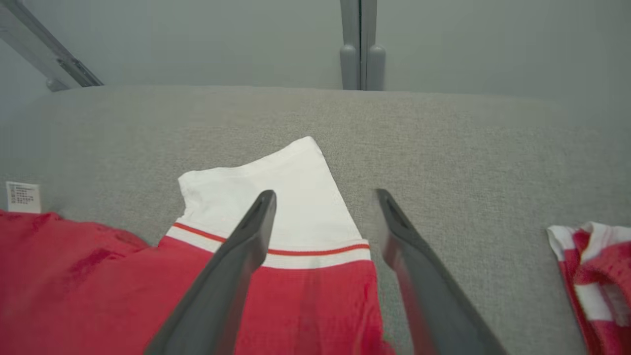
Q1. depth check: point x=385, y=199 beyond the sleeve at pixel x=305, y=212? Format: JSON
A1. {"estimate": false}

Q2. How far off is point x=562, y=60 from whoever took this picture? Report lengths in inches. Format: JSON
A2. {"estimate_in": 17.6}

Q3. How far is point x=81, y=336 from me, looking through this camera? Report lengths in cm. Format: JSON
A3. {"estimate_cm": 17.2}

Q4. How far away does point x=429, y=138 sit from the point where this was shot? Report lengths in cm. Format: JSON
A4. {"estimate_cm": 23.4}

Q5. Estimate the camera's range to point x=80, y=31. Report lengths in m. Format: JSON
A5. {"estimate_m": 0.720}

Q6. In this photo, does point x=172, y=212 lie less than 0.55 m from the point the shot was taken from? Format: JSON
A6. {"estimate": true}

